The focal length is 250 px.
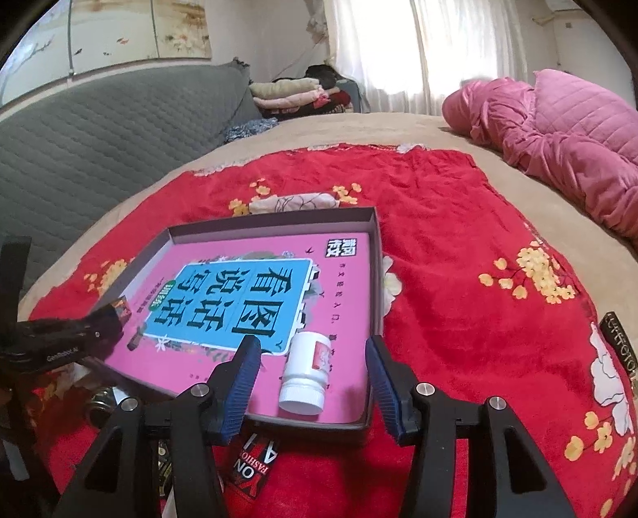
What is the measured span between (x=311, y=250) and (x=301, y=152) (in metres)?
0.453

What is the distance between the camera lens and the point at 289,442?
120 mm

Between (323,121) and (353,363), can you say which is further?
(323,121)

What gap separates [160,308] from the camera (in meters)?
0.229

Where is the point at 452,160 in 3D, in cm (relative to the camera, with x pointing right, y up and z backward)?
(29.0, 22.0, -46.4)

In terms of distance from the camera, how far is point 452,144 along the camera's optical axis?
65.3 cm

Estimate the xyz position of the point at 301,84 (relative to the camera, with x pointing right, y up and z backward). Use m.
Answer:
(-0.119, 1.285, -1.527)

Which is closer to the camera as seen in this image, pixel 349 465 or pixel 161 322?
pixel 349 465

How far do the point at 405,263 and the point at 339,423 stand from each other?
0.513ft

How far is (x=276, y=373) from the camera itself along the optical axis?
0.156 meters

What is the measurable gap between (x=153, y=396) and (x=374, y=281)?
194mm

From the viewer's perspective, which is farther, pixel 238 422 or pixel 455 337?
pixel 455 337

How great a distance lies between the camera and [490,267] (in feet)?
0.703

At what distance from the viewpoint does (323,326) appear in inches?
7.27

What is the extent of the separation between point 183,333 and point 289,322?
9.9 centimetres

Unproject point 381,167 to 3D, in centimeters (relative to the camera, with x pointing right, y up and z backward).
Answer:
(12.6, 18.5, -47.5)

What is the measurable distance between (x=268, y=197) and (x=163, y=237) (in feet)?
0.608

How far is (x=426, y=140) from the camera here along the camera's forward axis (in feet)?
2.282

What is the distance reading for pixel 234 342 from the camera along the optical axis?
0.603 feet

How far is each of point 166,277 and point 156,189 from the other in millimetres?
625

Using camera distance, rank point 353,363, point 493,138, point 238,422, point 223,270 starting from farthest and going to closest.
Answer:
point 493,138, point 223,270, point 353,363, point 238,422

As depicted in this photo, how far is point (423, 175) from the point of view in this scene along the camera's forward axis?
0.410m

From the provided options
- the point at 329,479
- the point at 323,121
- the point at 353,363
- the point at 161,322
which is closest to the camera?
the point at 329,479
